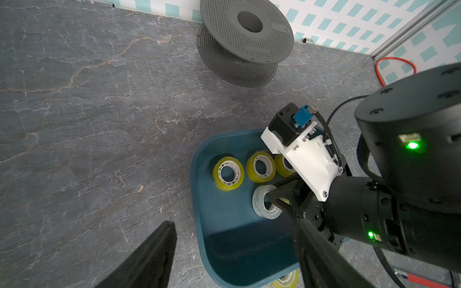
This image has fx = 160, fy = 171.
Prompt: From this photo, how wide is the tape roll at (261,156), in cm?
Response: 5.1

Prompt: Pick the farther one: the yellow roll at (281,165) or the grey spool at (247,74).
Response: grey spool

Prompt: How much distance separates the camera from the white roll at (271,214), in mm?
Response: 247

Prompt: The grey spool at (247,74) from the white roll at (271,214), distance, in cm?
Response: 26.6

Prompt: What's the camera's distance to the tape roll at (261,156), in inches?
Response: 11.0

